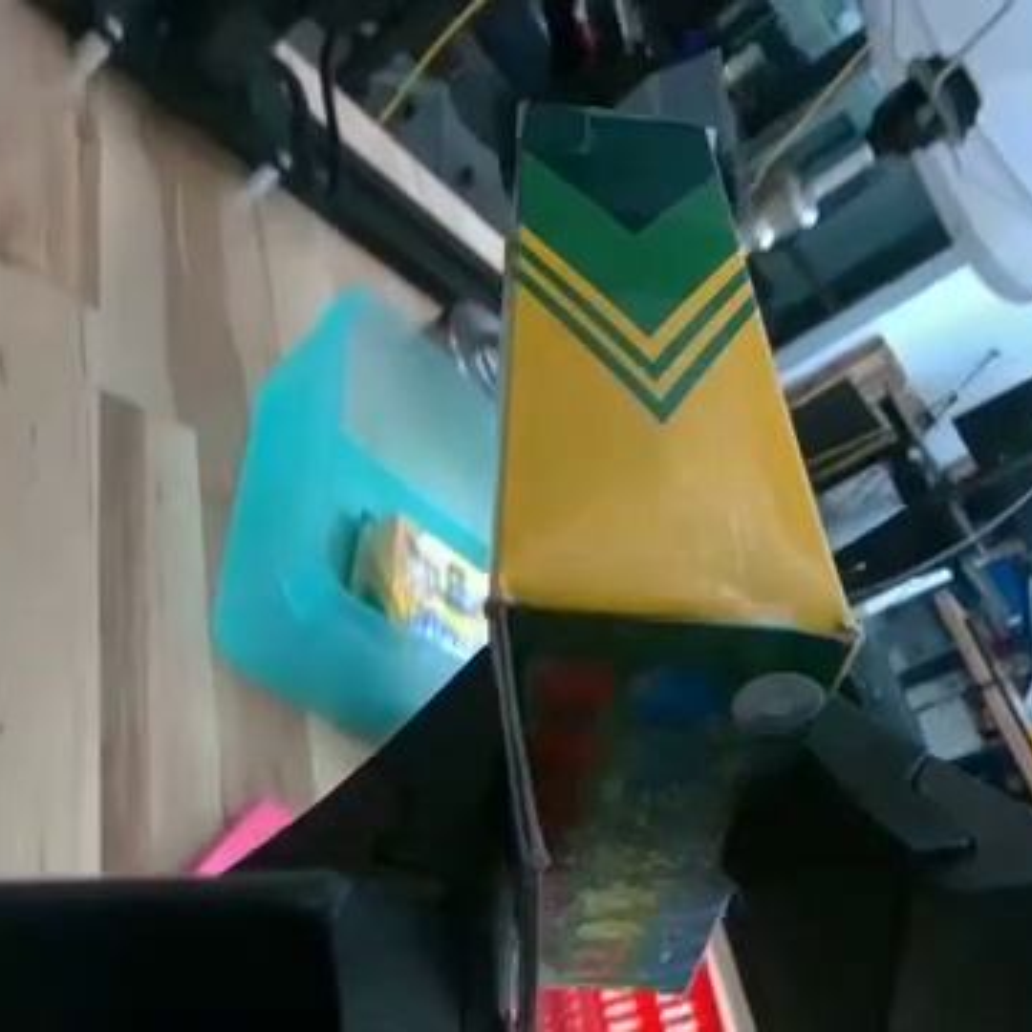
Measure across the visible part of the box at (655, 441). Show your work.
Actual size ≈ 10.1 cm
Opposite edges: (628, 118), (700, 952)
Apparent size = √((700 − 628)² + (952 − 118)²) = 837 px
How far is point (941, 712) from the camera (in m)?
2.764
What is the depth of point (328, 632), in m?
0.322
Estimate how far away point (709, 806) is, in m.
0.084
